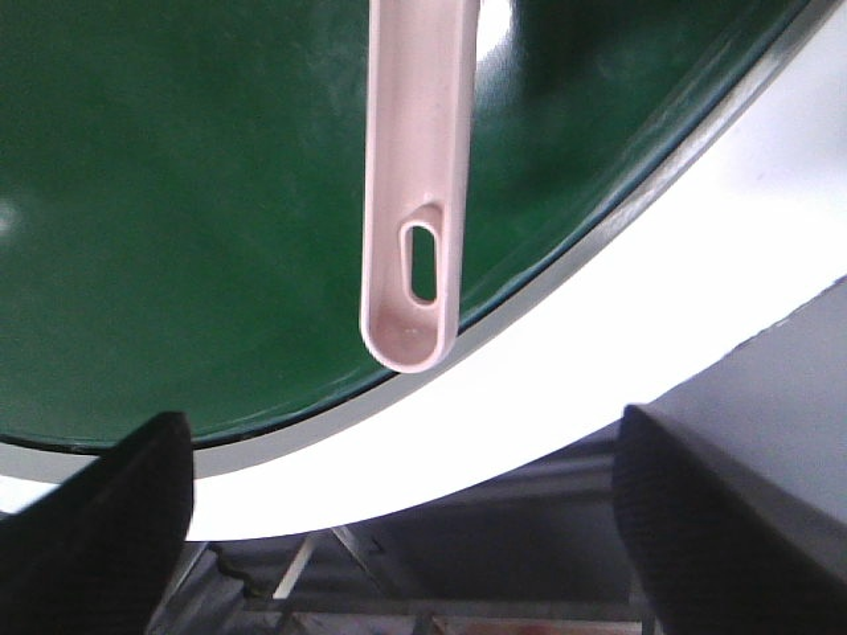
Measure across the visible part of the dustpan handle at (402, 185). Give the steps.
Physical size: about 3.0 cm
Endpoints: (365, 184), (466, 187)
Apparent size = sqrt((466 - 365)^2 + (187 - 184)^2) = 101 px
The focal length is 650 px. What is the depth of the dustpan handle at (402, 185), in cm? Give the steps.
Distance from the camera = focal length * physical size / apparent size = 650 * 3.0 / 101 = 19.3 cm
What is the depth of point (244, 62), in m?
0.29
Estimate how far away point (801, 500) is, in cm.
8.4
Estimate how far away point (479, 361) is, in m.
0.28
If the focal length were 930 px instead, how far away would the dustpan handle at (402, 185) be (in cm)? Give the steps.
Distance from the camera = focal length * physical size / apparent size = 930 * 3.0 / 101 = 27.6 cm
